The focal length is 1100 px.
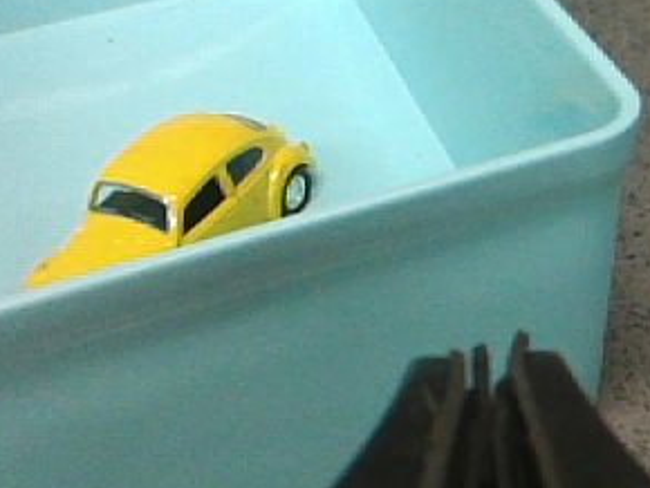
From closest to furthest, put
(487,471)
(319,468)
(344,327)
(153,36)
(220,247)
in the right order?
1. (487,471)
2. (220,247)
3. (344,327)
4. (319,468)
5. (153,36)

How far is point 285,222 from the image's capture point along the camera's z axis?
0.216 metres

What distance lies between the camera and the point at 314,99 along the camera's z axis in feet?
1.413

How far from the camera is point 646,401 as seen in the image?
303mm

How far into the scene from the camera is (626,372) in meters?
0.312

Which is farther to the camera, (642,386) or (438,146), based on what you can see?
(438,146)

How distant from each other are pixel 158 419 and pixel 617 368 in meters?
0.138

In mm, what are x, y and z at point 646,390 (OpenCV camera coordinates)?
(90, 42, 305)

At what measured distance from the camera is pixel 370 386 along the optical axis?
254 millimetres

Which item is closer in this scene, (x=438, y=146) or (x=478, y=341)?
(x=478, y=341)

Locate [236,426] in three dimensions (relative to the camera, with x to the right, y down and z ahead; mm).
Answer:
(-19, 40, 251)

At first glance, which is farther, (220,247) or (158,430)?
(158,430)

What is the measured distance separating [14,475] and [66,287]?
0.052 meters

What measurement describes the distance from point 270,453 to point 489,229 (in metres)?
0.077

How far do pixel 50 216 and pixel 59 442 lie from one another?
17.5 cm

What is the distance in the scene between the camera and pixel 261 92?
1.446 ft

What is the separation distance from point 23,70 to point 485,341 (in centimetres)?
29.1

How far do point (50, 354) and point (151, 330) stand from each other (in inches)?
0.73

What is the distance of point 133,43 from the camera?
482 millimetres

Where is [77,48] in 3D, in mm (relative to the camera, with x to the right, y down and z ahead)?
(-104, -84, 486)

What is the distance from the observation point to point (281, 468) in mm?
266

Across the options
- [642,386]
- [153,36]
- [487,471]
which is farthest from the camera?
[153,36]

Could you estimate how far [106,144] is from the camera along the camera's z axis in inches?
16.90
